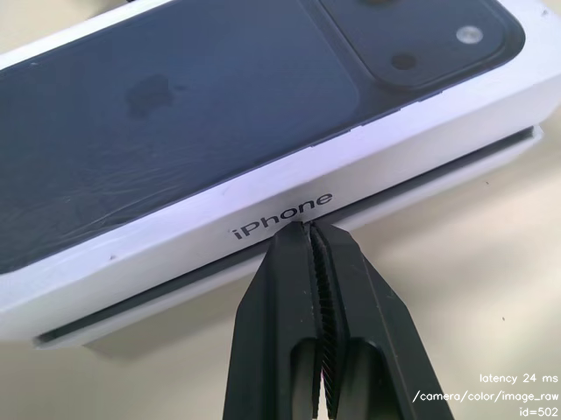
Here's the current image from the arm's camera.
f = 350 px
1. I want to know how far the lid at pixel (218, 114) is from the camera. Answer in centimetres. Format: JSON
{"answer_cm": 9.1}
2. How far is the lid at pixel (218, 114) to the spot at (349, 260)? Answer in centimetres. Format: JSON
{"answer_cm": 5.0}
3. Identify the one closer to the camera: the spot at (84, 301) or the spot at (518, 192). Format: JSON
{"answer": "spot at (84, 301)"}
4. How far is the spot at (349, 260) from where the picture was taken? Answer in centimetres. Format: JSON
{"answer_cm": 7.3}
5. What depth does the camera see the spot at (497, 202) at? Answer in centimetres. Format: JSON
{"answer_cm": 11.9}
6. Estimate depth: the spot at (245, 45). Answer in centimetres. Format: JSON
{"answer_cm": 9.8}
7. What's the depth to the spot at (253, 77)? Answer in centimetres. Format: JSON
{"answer_cm": 9.3}
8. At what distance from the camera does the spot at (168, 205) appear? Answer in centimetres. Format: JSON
{"answer_cm": 8.3}
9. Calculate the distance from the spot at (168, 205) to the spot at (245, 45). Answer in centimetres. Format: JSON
{"answer_cm": 5.2}
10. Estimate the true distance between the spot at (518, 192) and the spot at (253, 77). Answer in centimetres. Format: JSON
{"answer_cm": 9.9}
